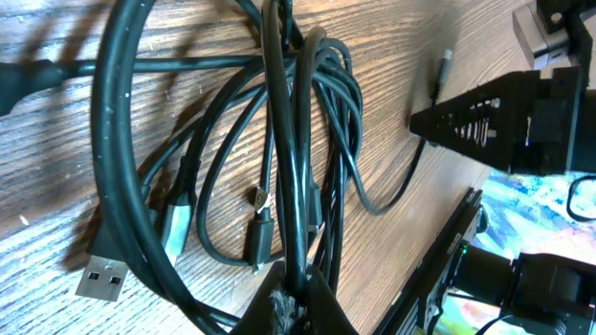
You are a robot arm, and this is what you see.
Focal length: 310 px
(1) Depth ordering question: point (99, 310) in front of the smaller plug at (258, 235) relative to the camera? Answer yes or no.
Solution: yes
(2) Depth reading at the silver USB plug at (101, 281)?
Solution: 9.8 centimeters
(3) Could you estimate how far point (552, 155) is from the camera?
Solution: 18.6 centimeters
(4) What's the z-distance of point (321, 304) from the camera?
Solution: 6.6 centimeters
(5) Point (367, 285) vs point (55, 171): is the first one farther from the camera? Answer yes or no.
Solution: yes
(6) distance from camera to point (546, 37)?
Solution: 21.3 centimeters
(7) Let me know the depth of point (40, 124).
Solution: 8.2 centimeters
